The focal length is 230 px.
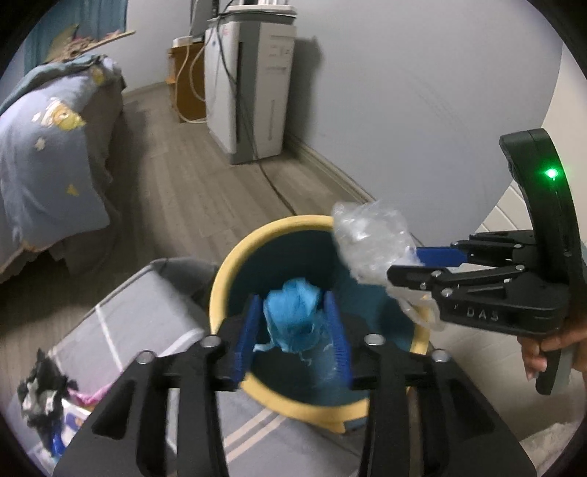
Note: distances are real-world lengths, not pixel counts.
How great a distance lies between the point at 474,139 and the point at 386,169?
0.935 feet

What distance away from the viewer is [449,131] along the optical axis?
0.382m

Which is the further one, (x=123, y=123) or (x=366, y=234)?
(x=123, y=123)

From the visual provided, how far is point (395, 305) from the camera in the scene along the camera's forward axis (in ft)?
0.951

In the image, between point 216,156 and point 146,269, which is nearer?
point 146,269

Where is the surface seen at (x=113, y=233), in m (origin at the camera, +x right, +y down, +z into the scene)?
(-0.539, -0.026, 0.516)

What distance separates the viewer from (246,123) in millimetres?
729

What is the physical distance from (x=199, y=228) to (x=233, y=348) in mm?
605

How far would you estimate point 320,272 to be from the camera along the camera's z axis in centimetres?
38.1

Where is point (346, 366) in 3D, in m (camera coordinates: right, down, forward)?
(0.019, 0.043, 0.070)

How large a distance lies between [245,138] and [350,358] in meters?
0.853

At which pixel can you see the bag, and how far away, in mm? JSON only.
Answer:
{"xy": [371, 242], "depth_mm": 174}

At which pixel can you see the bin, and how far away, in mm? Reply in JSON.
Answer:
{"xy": [224, 279], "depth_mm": 237}

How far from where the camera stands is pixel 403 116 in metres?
0.469

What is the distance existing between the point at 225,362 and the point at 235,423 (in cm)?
17.4

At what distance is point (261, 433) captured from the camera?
164mm

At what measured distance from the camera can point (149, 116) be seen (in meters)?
1.218

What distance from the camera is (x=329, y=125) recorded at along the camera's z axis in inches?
27.82

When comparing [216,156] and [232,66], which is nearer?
[232,66]
